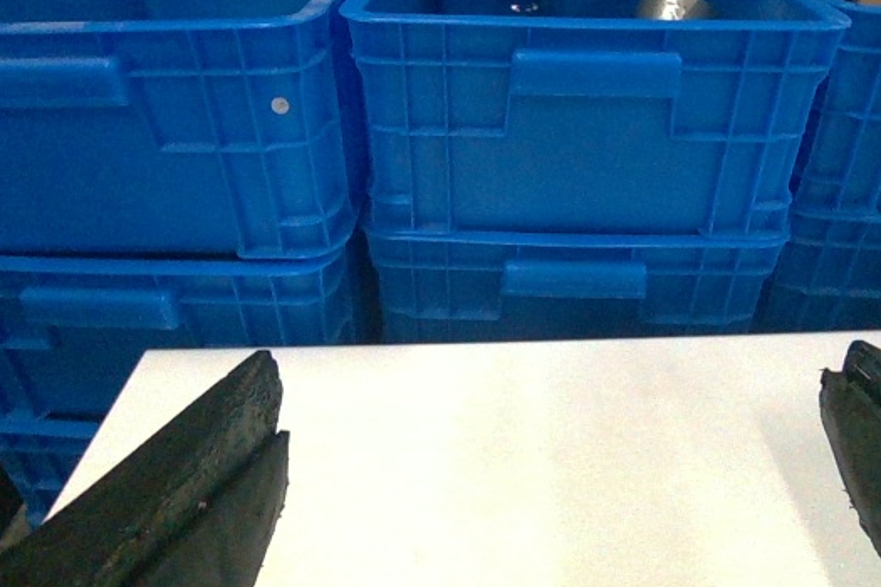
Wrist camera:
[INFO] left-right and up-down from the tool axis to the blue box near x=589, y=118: Right 5 centimetres; down 10 centimetres.
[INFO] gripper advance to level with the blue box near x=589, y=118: 33 centimetres.
